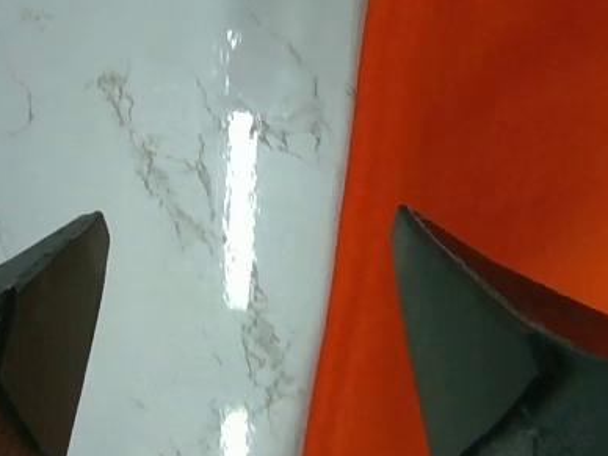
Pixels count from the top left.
1. Does reaching the orange fabric at <552, 99> mean moving the hand left or right?
right
2. How far should the end effector advance along its axis to be level with the orange fabric at <552, 99> in millimeters?
75
